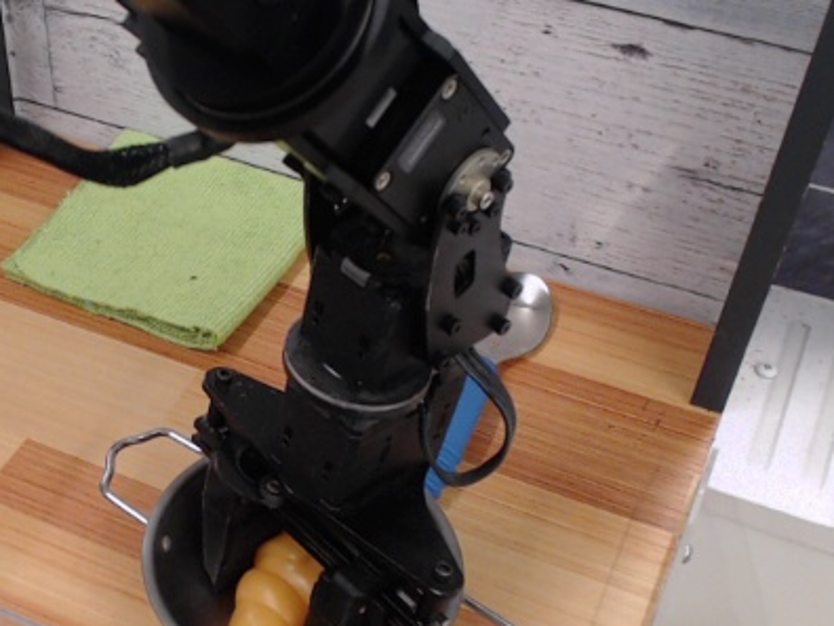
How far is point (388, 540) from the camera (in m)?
0.35
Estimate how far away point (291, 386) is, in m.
0.33
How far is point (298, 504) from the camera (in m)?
0.36
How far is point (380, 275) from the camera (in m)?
0.31
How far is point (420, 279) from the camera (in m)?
0.31
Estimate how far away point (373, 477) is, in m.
0.36
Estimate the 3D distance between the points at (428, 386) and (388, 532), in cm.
4.2
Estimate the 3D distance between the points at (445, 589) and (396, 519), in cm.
2.6
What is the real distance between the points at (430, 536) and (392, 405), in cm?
4.9
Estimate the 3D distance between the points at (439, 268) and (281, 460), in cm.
9.2
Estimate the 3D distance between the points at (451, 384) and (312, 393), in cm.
4.9
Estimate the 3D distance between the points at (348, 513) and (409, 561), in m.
0.02
